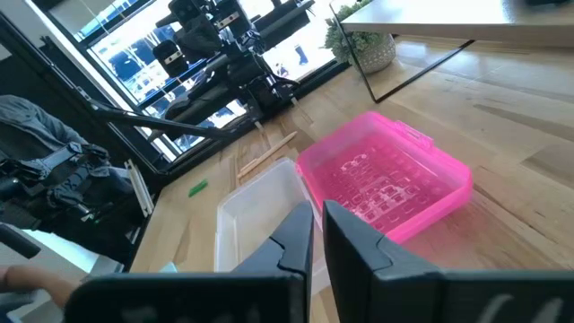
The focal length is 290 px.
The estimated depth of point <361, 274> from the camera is 6.5 centimeters.
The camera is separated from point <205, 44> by 51.6 centimeters.
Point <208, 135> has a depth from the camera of 75.6 centimeters.
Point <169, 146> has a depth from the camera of 89.4 centimeters.
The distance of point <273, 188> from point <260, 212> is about 4.0 centimeters.
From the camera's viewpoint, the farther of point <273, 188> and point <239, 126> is point <239, 126>.
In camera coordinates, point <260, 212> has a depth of 43.5 centimeters.
